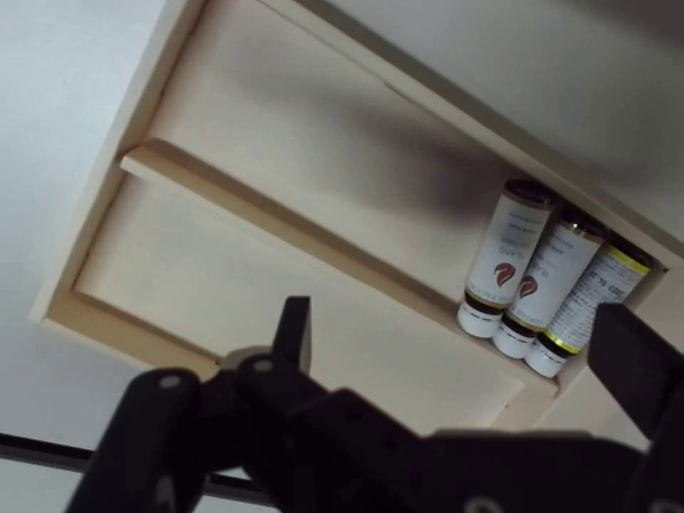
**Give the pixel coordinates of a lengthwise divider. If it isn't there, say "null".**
296,239

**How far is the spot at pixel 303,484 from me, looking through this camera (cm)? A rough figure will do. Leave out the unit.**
10

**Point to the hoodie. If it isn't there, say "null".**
null

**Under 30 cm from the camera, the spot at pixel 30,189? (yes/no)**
Yes.

